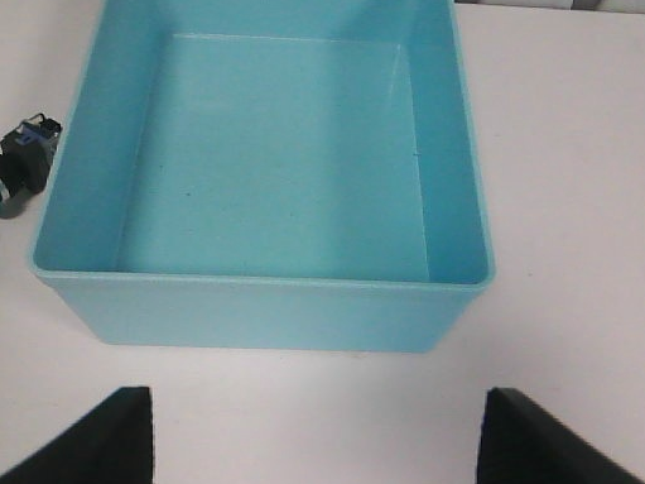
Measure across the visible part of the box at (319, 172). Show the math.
Physical span ~ 23.4 cm
Edge pixels: (54, 172), (477, 172)
Span in pixels = 477 - 54 = 423 px
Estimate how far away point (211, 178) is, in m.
0.464
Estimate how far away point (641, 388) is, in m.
0.404
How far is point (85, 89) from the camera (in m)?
0.372
